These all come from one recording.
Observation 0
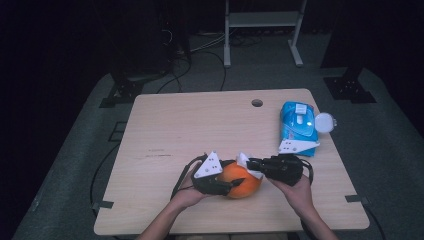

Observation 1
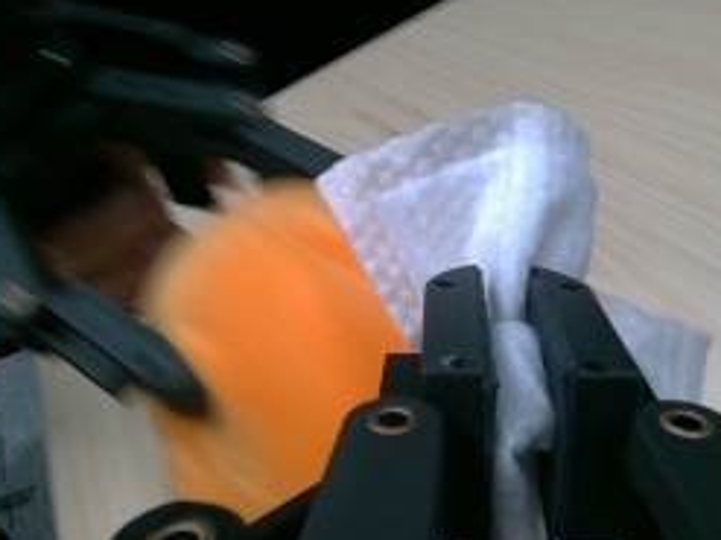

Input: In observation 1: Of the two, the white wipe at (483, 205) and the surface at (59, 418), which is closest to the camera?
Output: white wipe at (483, 205)
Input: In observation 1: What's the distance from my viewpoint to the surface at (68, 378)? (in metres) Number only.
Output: 0.365
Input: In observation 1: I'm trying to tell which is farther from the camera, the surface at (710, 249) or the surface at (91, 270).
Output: surface at (710, 249)
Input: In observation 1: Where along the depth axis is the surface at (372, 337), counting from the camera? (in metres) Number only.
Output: 0.116
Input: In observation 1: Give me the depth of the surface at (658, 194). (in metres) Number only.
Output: 0.298
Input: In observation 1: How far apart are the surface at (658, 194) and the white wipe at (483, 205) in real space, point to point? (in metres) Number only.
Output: 0.215
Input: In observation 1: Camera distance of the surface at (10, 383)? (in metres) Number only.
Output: 1.654
